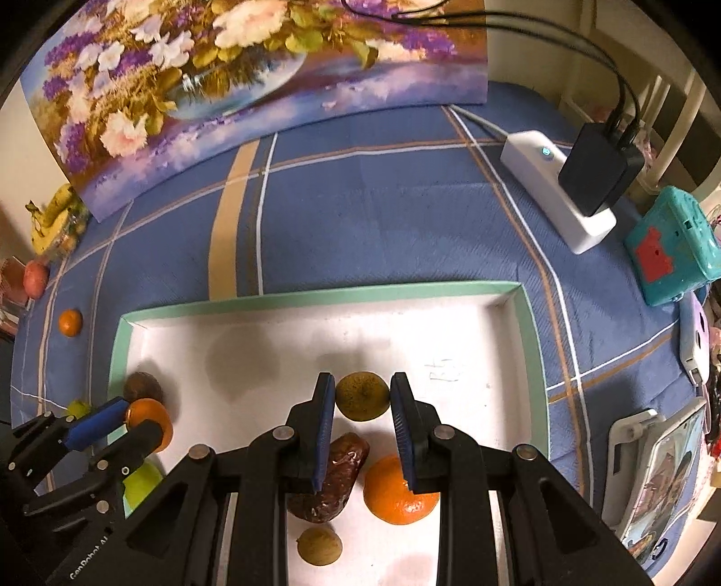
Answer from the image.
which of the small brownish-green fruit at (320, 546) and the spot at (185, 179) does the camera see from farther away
spot at (185, 179)

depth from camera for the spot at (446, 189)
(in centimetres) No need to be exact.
19

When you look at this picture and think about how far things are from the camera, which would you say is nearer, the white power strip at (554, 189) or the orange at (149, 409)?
orange

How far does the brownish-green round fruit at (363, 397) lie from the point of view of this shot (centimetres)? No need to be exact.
11

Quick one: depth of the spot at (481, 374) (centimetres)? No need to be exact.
15

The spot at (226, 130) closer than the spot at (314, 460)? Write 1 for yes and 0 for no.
0

